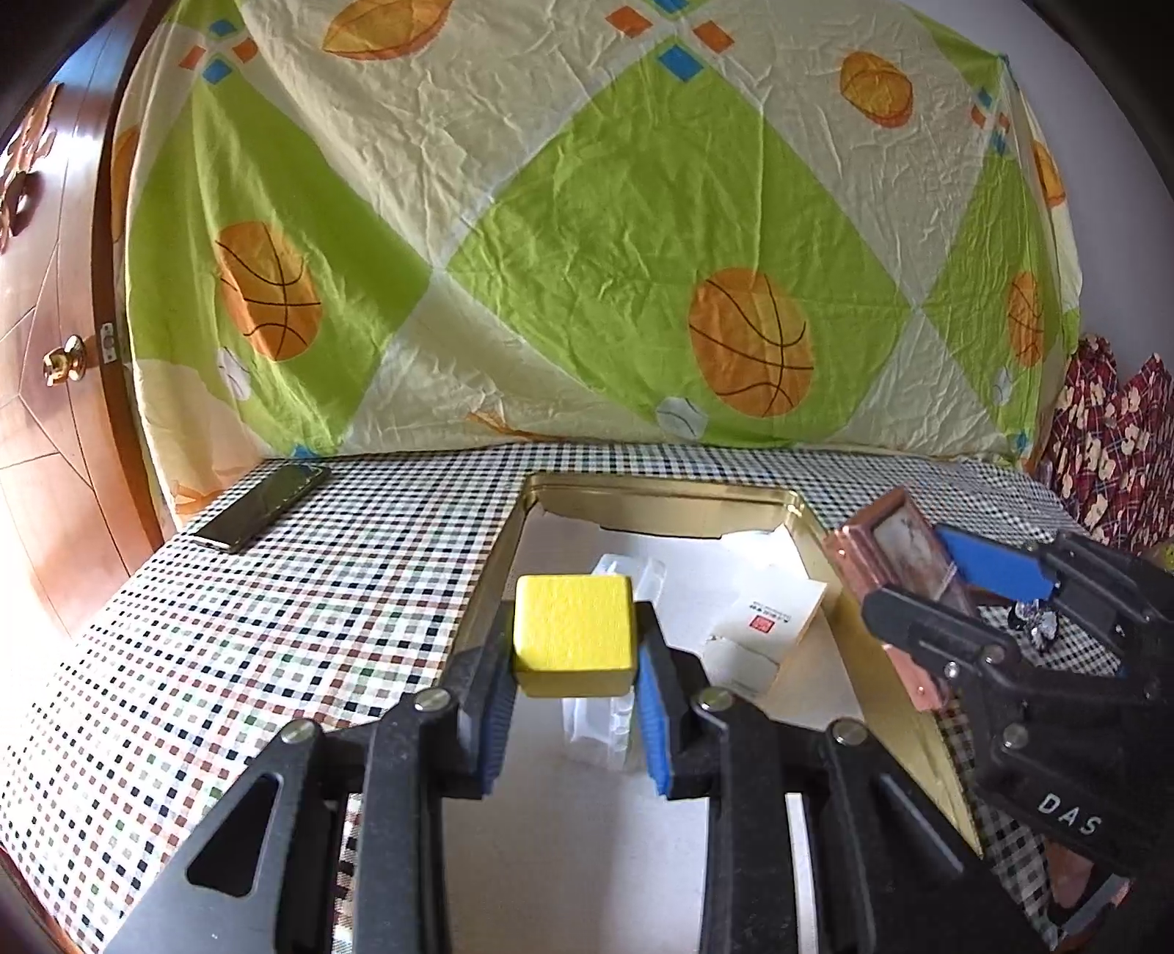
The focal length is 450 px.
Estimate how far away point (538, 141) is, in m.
0.31
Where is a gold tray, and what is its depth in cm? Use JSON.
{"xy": [633, 505], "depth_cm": 31.6}
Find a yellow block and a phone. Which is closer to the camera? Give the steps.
Yellow block: at (572, 624), depth ~ 10.0 cm
Phone: at (242, 521), depth ~ 33.0 cm
Depths: 10.0 < 33.0
Answer: yellow block
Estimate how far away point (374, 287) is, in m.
0.38
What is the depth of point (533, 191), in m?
0.34
